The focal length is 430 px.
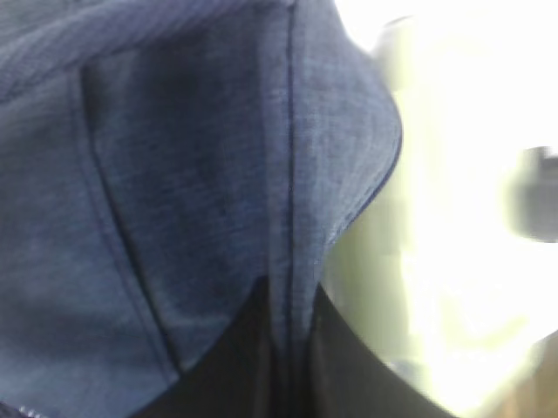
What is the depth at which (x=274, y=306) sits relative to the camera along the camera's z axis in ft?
0.320

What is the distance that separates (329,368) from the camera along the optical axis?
7.4 centimetres

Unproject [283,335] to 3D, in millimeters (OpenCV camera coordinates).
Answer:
(1, 30, 92)

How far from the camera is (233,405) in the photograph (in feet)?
0.208

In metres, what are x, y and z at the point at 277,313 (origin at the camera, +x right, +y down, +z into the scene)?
(0.000, 0.026, 0.095)

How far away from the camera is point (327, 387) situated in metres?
0.068

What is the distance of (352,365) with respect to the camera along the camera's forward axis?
75 mm

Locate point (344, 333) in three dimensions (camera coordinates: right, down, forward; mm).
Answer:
(13, 28, 88)

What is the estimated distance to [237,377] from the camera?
7.2 centimetres

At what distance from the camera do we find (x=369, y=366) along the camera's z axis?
76mm

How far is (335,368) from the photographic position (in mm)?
74

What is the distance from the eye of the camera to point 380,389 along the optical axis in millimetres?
68
